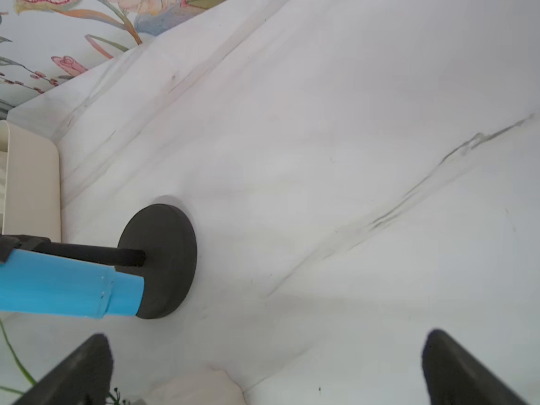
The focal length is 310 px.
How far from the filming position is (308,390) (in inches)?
9.64

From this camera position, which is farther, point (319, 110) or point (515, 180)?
point (319, 110)

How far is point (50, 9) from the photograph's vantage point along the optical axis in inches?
15.81

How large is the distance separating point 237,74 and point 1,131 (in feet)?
1.276

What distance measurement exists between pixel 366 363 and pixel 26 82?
70.2 cm

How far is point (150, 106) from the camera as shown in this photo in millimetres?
404

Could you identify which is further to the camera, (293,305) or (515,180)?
(293,305)

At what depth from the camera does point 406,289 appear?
0.728ft

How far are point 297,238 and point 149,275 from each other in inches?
6.43

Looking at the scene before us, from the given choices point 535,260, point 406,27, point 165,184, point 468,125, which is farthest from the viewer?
point 165,184

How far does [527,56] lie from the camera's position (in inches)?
8.15

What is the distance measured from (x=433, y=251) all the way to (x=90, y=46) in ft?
1.762

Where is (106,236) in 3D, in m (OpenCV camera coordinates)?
(-0.210, 0.039, 0.402)

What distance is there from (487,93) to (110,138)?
0.438m

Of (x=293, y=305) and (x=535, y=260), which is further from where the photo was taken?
(x=293, y=305)

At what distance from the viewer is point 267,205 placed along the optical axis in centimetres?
28.9

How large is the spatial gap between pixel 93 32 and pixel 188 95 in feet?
0.699

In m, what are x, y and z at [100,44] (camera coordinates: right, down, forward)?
(-0.265, -0.231, 0.467)

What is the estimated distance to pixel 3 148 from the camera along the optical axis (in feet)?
1.572

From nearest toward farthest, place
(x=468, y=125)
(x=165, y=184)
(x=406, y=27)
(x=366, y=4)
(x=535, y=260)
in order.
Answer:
(x=535, y=260) < (x=468, y=125) < (x=406, y=27) < (x=366, y=4) < (x=165, y=184)

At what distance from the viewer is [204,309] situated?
1.000 ft

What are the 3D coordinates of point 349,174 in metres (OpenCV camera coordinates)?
(0.064, -0.022, 0.255)

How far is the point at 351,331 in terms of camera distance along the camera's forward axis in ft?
0.773
